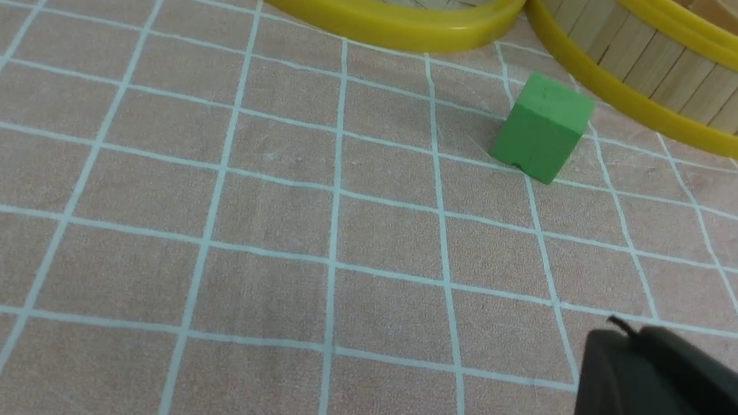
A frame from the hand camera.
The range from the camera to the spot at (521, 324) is 10 in.
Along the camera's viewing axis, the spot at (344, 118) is 12 in out.
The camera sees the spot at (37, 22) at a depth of 12 in.
